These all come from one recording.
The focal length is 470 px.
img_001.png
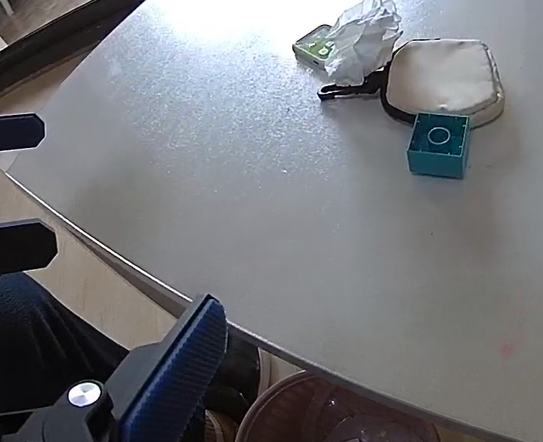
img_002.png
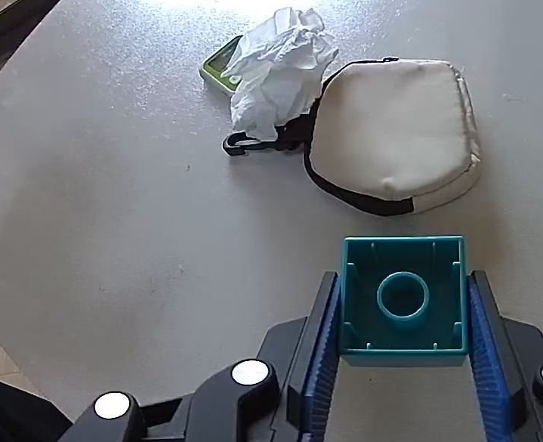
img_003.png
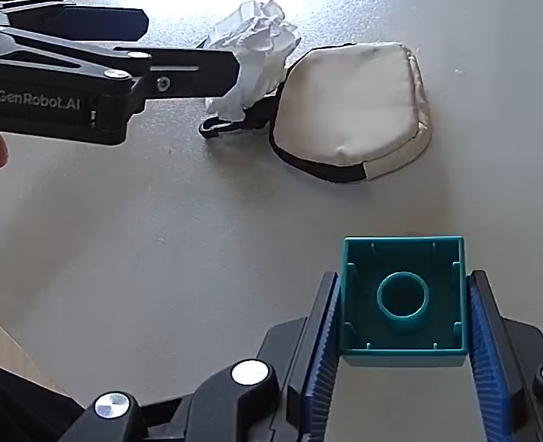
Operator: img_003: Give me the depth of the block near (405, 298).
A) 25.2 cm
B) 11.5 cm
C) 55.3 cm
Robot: B)
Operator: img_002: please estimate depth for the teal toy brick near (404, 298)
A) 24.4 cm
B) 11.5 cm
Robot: B)
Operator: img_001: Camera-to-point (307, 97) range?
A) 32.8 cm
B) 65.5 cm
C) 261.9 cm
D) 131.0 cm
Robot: A)
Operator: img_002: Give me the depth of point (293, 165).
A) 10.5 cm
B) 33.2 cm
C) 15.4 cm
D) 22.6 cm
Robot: D)
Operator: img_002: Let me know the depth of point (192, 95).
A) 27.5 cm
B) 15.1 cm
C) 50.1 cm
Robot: A)
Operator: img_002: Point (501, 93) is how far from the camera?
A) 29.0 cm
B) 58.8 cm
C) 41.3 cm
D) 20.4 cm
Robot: D)
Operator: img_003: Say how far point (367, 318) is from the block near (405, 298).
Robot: 1.1 cm
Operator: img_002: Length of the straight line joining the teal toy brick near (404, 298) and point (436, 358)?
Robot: 1.8 cm
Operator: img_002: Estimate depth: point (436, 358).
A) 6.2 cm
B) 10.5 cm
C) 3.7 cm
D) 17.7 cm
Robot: B)
